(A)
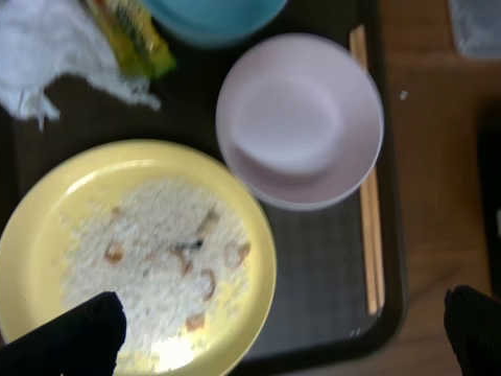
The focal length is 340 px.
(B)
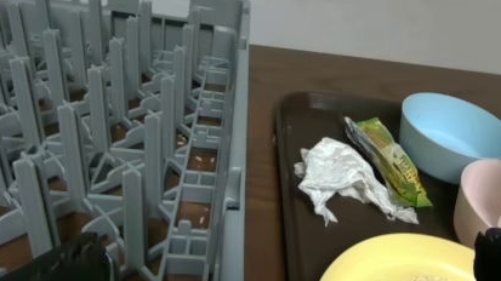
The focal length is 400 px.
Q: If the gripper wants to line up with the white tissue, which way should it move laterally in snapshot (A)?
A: left
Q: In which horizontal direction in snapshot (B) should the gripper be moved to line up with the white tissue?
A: right
